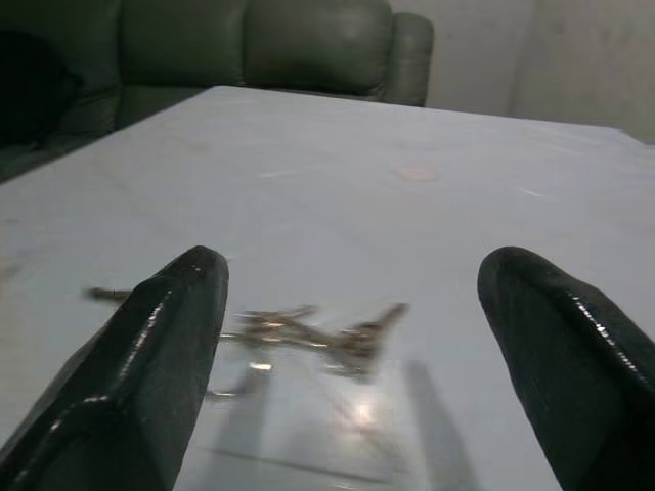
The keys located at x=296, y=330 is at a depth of 22.3cm.
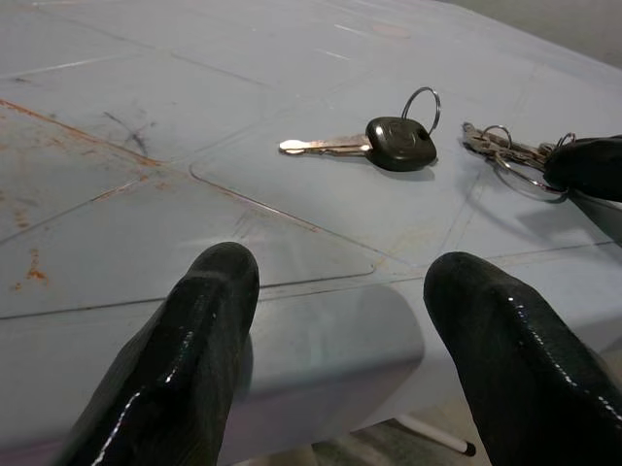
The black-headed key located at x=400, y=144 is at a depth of 18.8cm.
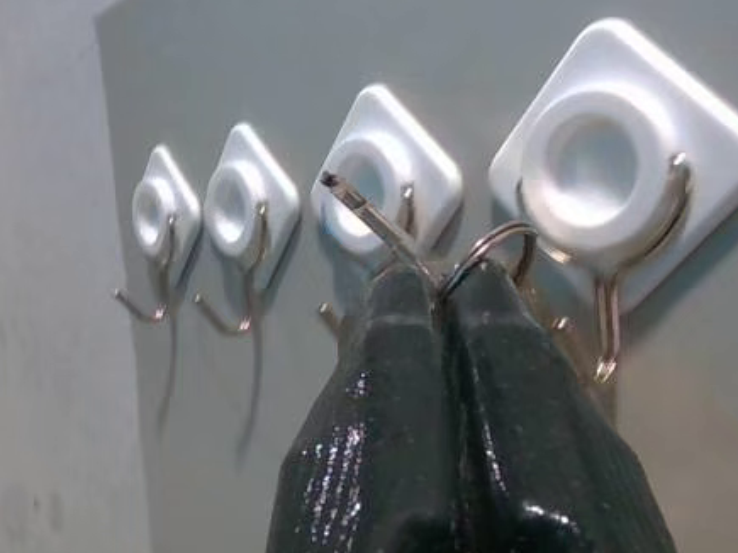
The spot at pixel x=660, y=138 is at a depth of 11.4cm.
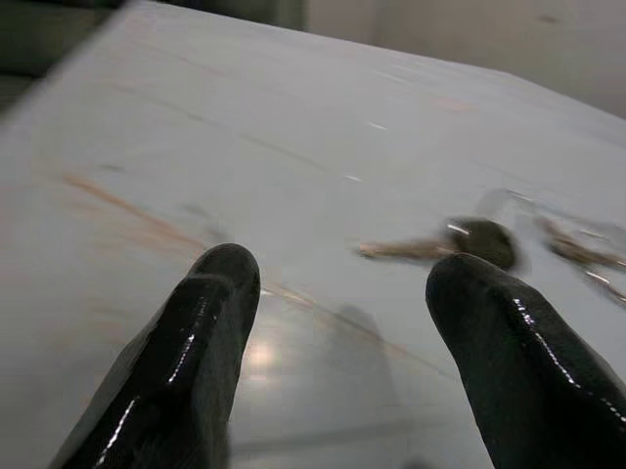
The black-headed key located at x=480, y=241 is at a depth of 18.1cm.
